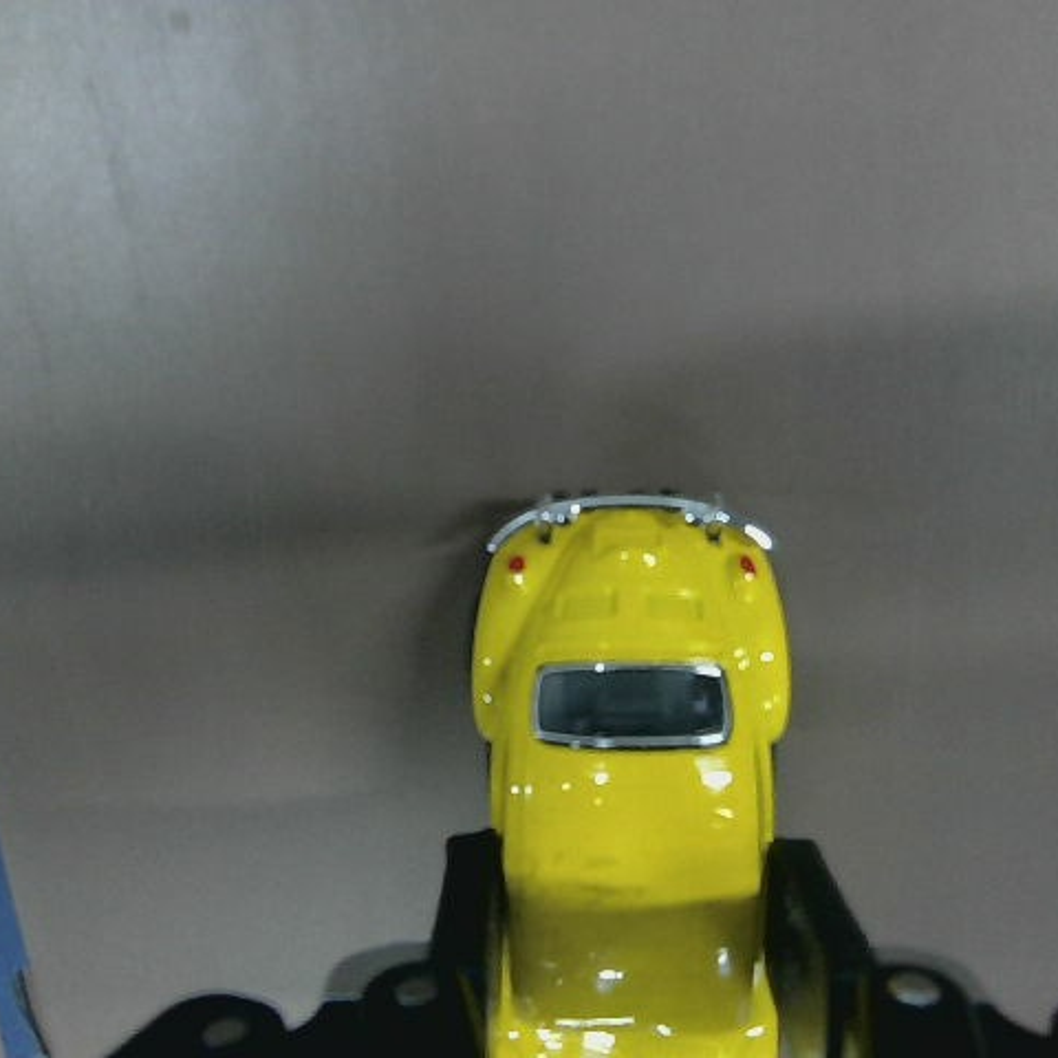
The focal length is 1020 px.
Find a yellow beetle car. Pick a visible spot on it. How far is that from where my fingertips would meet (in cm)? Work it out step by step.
Where the fingertips would meet: at (629, 898), depth ≈ 16.0 cm
Yellow beetle car: at (629, 660), depth ≈ 13.7 cm
Forward = object depth - fingertip depth = 13.7 - 16.0 = -2.3 cm
Right of the fingertips ≈ -0.2 cm
Down from the fingertips ≈ -4.1 cm
Distance = √(forward² + right² + down²) = √((-2.3)² + (-0.2)² + (-4.1)²) = 4.7 cm
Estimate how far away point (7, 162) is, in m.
0.156
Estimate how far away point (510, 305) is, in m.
0.153
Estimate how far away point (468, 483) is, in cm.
16.3
